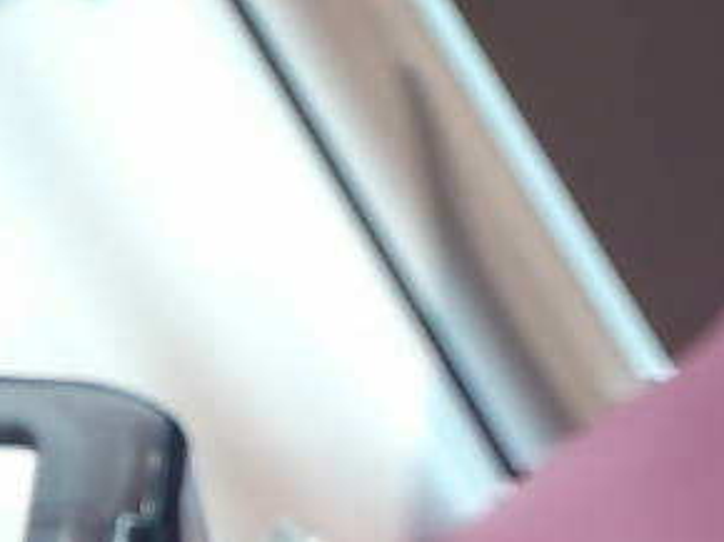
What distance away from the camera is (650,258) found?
1.953 feet

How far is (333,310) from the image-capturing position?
1.627ft

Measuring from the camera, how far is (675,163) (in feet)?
1.85

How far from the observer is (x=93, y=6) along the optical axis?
1.537 ft

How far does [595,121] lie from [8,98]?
11.79 inches

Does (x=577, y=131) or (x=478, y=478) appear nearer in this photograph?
(x=478, y=478)

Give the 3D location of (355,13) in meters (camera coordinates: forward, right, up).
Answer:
(0.584, -0.003, 0.134)

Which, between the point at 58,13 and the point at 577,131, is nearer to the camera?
the point at 58,13

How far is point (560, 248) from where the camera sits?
2.045ft

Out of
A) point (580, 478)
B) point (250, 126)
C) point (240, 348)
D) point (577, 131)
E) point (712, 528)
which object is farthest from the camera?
point (577, 131)

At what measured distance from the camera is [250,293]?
0.47 m

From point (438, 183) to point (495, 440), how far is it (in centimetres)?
13.1

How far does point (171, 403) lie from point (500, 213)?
0.24 m

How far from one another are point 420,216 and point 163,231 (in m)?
0.15

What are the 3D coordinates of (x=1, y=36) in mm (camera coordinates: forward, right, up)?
(432, -140, 91)

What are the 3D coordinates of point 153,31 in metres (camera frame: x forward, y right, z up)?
(0.486, -0.091, 0.105)

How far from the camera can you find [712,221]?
1.849 ft

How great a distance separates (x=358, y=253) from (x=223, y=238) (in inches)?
2.98

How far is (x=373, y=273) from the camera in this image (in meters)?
0.52

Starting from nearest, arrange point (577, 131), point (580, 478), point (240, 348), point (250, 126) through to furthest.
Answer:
point (580, 478), point (240, 348), point (250, 126), point (577, 131)

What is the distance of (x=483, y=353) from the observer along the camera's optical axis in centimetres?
55.0

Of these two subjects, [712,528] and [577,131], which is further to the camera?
[577,131]

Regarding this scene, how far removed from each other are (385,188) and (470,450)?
129mm
